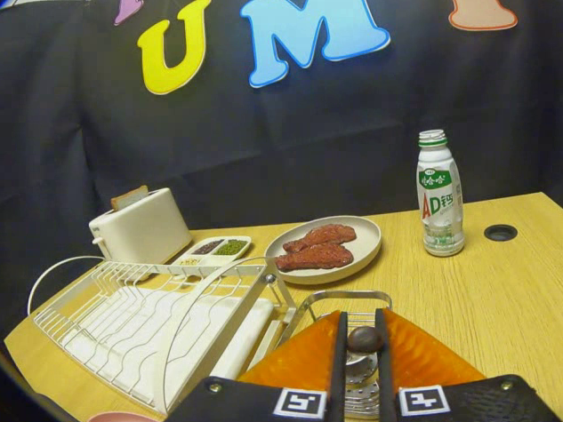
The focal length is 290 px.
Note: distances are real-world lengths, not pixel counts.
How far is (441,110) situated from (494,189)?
0.729 ft

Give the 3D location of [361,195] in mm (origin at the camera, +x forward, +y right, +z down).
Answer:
(603, 169, -39)

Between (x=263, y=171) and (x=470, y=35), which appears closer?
(x=470, y=35)

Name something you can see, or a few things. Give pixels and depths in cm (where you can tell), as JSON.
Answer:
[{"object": "small wire basket", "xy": [342, 304]}, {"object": "white wire dish rack", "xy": [140, 325]}, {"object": "cream toaster", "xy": [141, 226], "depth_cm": 59.0}, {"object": "green-and-white drink bottle", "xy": [440, 195], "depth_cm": 32.2}, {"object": "small divided white tray", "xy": [215, 249], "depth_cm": 60.4}, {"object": "dark rounded spoon handle", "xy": [365, 339], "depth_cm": 10.4}]

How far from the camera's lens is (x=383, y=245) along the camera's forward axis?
456 mm

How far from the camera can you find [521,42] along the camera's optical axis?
33.1cm

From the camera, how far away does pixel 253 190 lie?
72.8 centimetres

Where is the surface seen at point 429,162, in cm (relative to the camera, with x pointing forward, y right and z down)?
(32.0, 17.9, -7.0)

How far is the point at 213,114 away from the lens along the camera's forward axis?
703mm

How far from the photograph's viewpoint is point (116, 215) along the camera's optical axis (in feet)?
1.774

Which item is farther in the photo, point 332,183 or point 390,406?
point 332,183

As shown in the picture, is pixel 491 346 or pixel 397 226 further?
pixel 397 226

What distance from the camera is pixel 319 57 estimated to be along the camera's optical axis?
1.740 feet

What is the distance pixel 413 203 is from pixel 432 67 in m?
0.325

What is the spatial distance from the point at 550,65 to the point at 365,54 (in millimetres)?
405

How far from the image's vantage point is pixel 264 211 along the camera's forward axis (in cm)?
73.6

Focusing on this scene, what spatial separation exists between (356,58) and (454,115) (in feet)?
0.778

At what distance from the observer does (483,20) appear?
1.136ft
